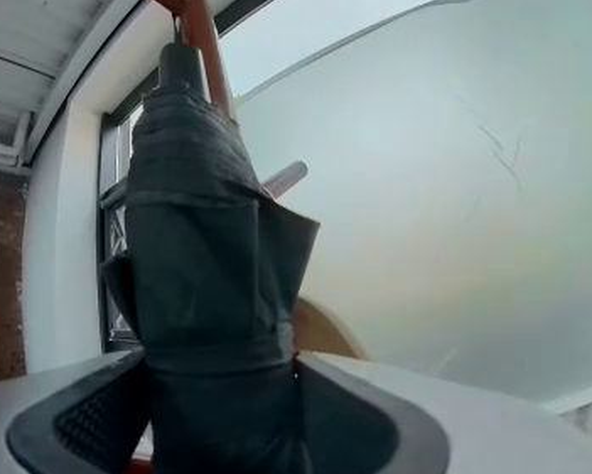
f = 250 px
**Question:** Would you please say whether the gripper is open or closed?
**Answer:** The gripper's jaws are open, with the dark umbrella between them.

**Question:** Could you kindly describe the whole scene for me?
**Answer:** A furled dark umbrella hangs in front of the camera, between the dark jaws of a gripper. Behind it are a reddish-brown post with a peg sticking out and a large, pale frosted panel. To the left there are a dark-framed window, a white wall and a bit of brownish wall, with a white ceiling above.

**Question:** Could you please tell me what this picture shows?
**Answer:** A folded dark umbrella is seen close up between the gripper's jaws, with a reddish-brown post and a pale frosted panel behind it.

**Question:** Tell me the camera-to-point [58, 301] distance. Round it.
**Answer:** Approximately 88 centimeters

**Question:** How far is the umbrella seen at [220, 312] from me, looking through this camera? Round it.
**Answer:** Approximately 8 centimeters

